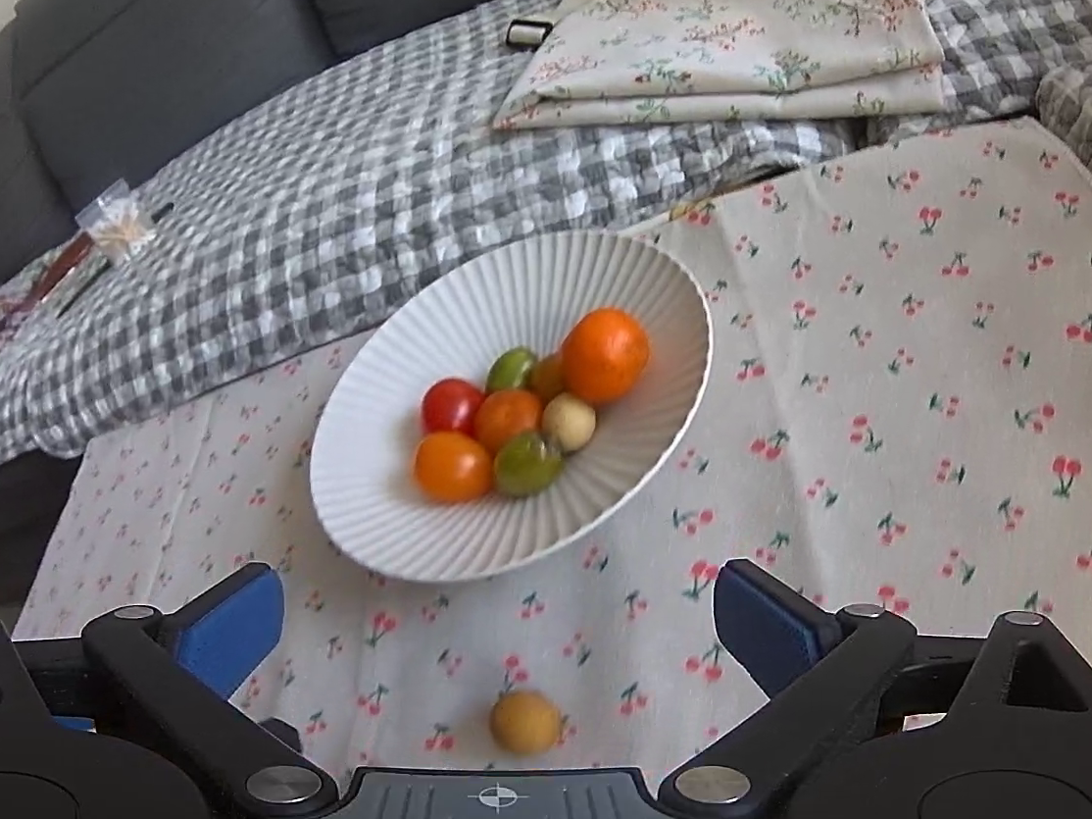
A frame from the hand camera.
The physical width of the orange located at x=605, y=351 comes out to 4 cm.
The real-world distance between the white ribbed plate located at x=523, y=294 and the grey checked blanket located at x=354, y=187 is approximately 21 cm.
